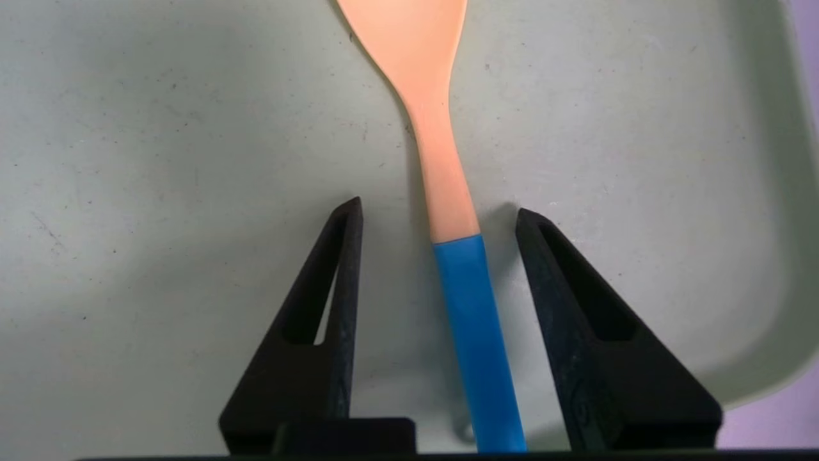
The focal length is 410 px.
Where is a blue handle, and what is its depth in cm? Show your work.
Location: (462, 253)
Opposite edges: (456, 352), (503, 342)
Size in pixels = √((503 - 456)² + (352 - 342)²) = 48 px
True size ≈ 1.3 cm
Distance from the camera = focal length · true size / size in pixels = 410 · 1.3 / 48 = 11.1 cm
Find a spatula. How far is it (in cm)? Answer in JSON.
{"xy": [407, 29], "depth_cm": 11.4}
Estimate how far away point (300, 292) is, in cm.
10.0
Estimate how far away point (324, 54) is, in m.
0.119
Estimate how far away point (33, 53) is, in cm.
11.5
